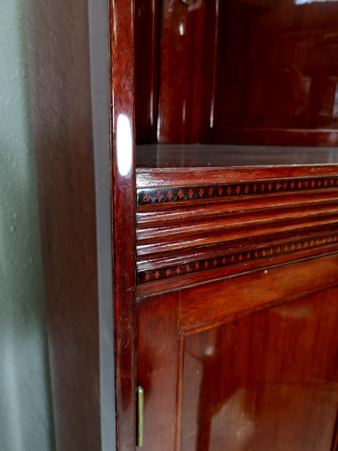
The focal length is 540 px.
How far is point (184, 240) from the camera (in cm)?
50.5
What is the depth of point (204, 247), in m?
0.525
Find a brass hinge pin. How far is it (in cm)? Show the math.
Position in the image: (140, 415)
Edge pixels: (139, 446), (140, 385)
Size in the image = √((140 - 139)² + (446 - 385)²) = 61 px
Physical size ≈ 6.0 cm
Distance from the camera = focal length · physical size / size in the image = 540 · 6.0 / 61 = 53.1 cm
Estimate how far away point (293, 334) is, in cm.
63.6
